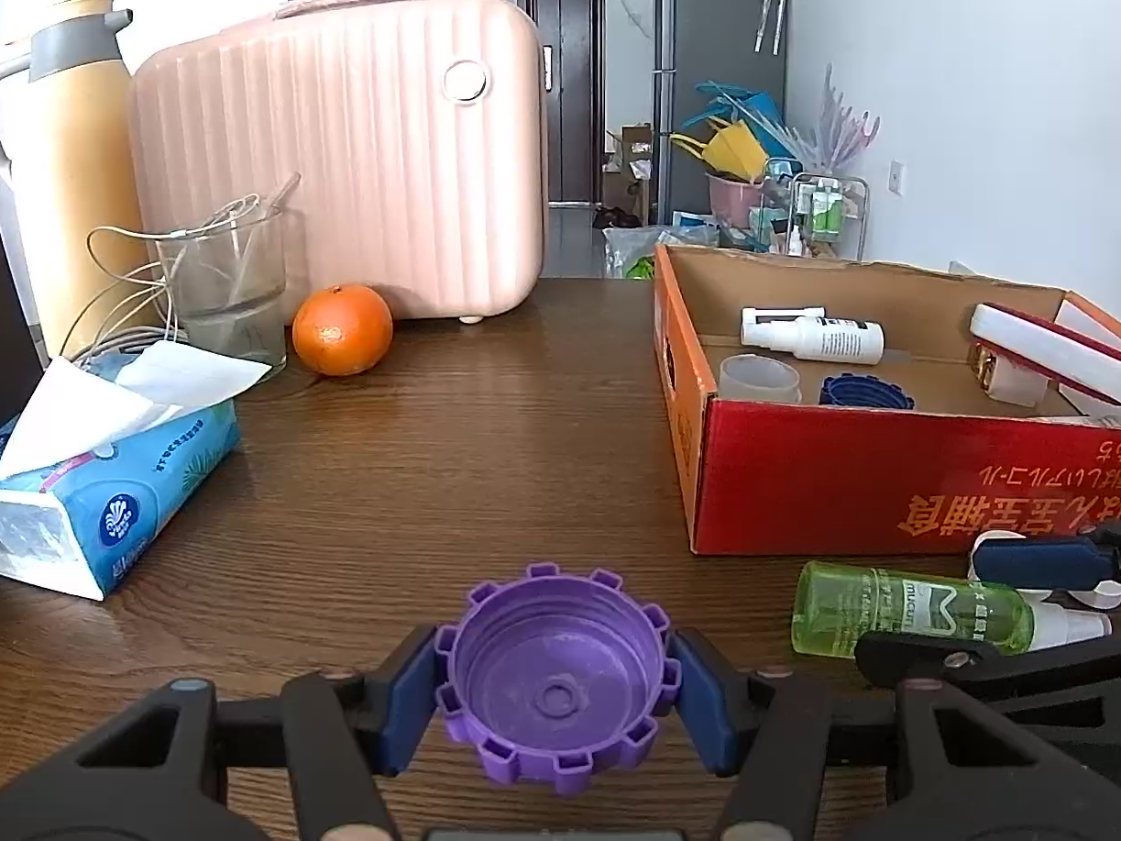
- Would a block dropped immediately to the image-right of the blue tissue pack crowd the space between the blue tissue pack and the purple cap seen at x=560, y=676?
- yes
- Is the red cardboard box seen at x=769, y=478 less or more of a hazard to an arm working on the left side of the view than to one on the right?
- less
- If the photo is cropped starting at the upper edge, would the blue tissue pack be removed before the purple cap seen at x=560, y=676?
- yes
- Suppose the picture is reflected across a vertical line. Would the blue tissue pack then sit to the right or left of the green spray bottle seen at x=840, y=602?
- right
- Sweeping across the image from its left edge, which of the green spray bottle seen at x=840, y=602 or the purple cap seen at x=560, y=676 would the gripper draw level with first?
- the purple cap
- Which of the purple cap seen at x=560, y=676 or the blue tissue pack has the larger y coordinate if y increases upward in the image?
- the blue tissue pack
